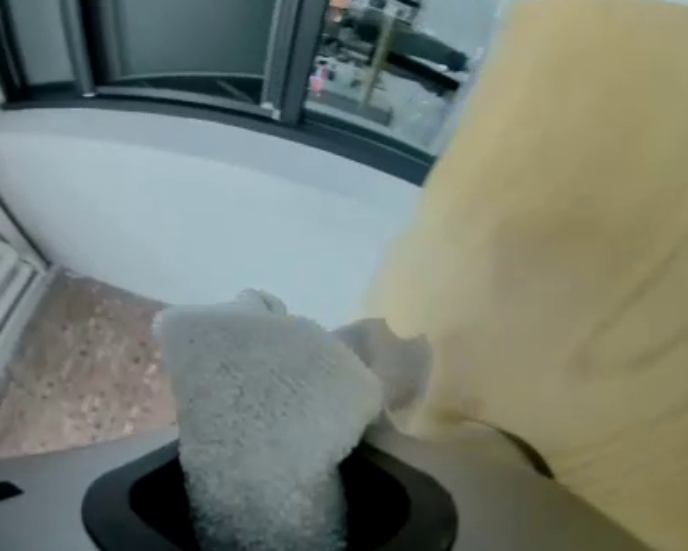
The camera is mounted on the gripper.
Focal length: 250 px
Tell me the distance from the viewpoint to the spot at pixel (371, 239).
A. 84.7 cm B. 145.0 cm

A

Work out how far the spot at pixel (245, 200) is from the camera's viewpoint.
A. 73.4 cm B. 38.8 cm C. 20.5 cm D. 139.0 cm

A

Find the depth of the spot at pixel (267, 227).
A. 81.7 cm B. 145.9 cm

A

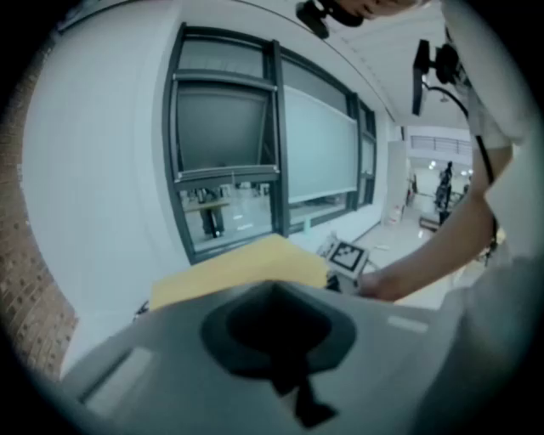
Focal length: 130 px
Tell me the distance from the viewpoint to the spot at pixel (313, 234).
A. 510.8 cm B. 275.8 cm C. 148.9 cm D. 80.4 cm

C

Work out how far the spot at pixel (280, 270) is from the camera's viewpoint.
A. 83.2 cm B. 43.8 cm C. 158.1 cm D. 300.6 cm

B

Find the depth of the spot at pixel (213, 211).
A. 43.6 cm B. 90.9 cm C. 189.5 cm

C

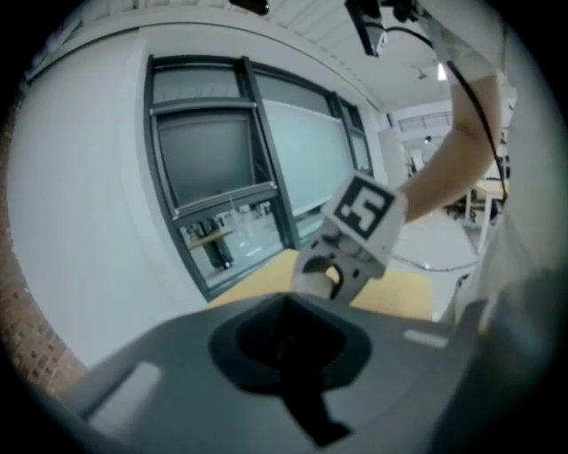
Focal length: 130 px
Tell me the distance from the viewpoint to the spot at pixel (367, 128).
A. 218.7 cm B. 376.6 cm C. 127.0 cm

A

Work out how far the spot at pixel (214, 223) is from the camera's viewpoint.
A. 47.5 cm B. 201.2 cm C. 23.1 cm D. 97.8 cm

B

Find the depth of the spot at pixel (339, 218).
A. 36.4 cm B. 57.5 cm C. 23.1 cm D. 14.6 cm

D

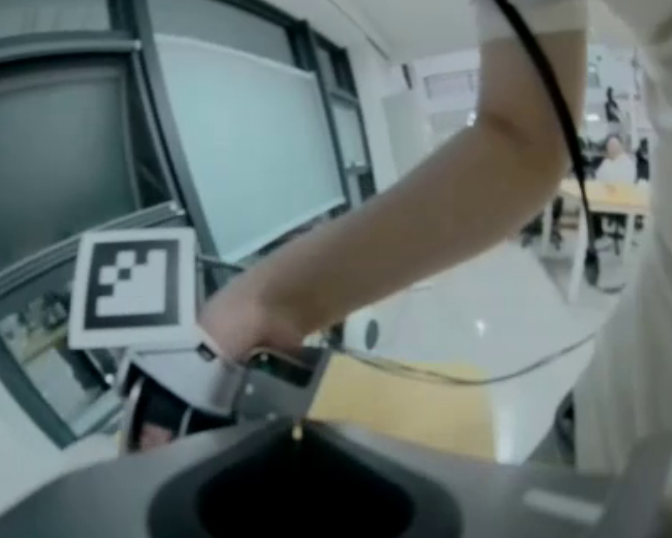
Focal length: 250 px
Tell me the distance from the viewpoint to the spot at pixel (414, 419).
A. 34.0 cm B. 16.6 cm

A

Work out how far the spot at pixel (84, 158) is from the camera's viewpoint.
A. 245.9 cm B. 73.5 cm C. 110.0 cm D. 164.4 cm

B

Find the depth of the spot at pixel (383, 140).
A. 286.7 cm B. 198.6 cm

A

